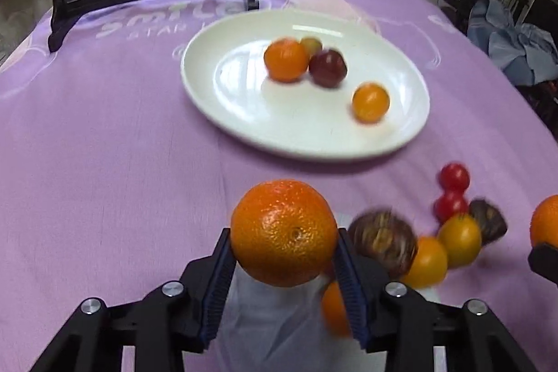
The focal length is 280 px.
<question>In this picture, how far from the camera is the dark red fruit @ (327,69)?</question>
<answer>261 mm</answer>
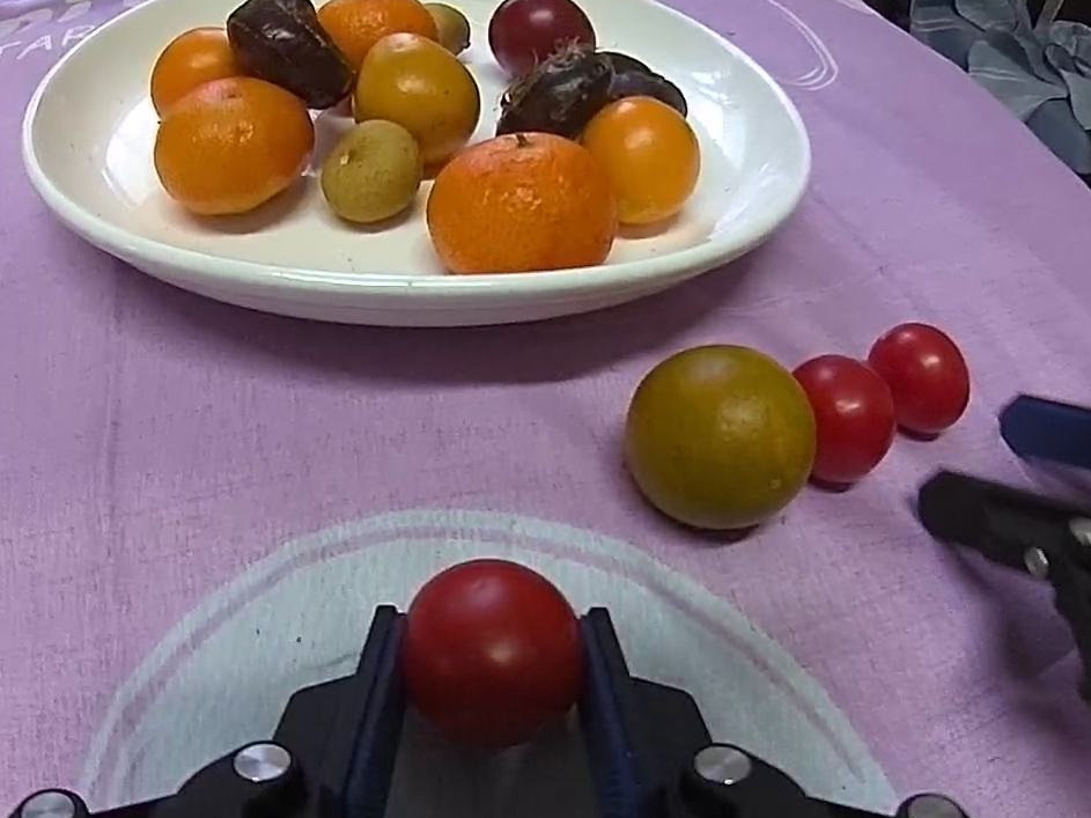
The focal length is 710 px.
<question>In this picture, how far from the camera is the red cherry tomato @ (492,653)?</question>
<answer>102 mm</answer>
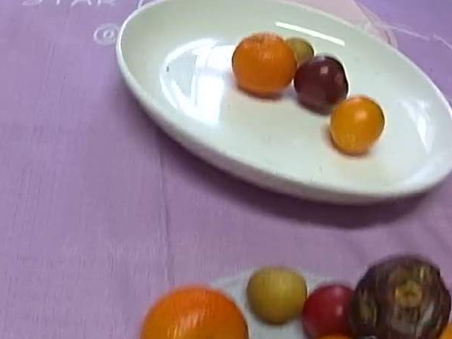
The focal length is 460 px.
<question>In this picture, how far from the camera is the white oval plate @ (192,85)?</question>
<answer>316 mm</answer>
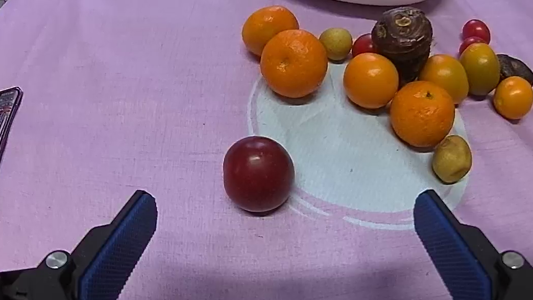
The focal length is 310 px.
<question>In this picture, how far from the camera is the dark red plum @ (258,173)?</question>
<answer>147 mm</answer>
